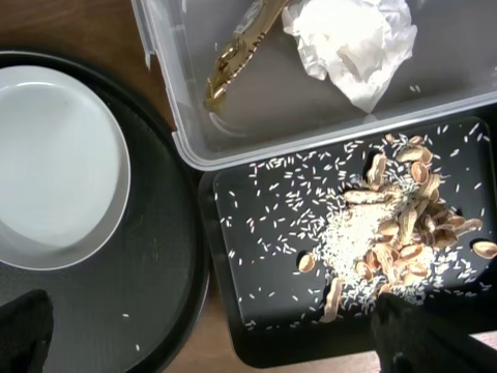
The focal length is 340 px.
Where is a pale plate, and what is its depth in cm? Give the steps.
Pixel: (37, 165)
Endpoints: (32, 66), (32, 269)
Apparent size = 269 - 66 = 203 px
Actual size: about 18.8 cm
Depth = focal length * actual size / apparent size = 340 * 18.8 / 203 = 31.5 cm
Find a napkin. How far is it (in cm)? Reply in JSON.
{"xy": [349, 41], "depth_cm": 25.7}
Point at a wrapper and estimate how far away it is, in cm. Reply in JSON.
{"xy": [238, 52], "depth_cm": 27.2}
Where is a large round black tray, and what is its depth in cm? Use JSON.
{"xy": [172, 280], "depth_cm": 33.1}
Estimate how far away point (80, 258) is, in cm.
31.5
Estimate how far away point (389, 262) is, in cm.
31.1
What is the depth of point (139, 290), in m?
0.335
